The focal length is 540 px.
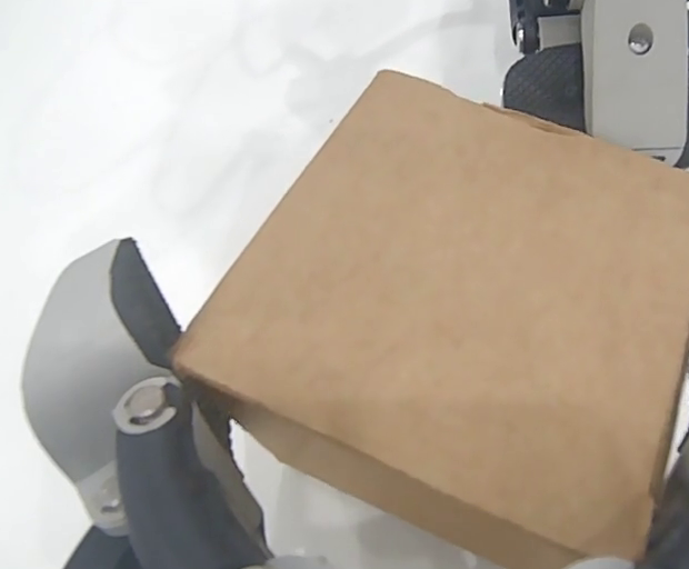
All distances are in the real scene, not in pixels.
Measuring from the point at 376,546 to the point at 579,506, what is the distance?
0.087 metres

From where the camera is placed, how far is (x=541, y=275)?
0.318 ft

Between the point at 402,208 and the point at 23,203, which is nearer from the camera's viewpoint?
the point at 402,208

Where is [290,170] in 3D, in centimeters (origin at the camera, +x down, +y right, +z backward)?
(-4.6, -2.1, -21.9)

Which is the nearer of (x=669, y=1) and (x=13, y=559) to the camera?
(x=669, y=1)

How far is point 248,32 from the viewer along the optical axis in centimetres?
26.3

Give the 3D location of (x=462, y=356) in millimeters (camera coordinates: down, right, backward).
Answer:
(13, 21, -92)

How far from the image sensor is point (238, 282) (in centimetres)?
10.6

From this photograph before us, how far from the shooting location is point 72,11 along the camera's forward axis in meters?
0.289

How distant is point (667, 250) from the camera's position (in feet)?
0.307

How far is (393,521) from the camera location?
0.154 metres

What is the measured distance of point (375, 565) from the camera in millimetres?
149

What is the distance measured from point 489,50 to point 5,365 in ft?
0.746

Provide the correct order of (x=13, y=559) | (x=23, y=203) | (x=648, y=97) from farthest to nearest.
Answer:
(x=23, y=203)
(x=13, y=559)
(x=648, y=97)

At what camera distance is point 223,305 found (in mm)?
104

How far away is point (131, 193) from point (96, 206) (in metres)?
0.014

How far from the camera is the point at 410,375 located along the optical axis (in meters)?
0.092

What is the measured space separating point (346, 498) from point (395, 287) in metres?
0.086

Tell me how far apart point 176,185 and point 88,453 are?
0.488 ft

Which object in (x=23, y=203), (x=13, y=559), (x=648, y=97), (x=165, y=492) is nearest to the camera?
(x=165, y=492)

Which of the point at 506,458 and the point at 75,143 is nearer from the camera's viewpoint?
the point at 506,458

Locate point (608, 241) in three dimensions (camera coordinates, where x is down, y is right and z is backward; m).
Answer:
(-0.008, 0.051, -0.097)
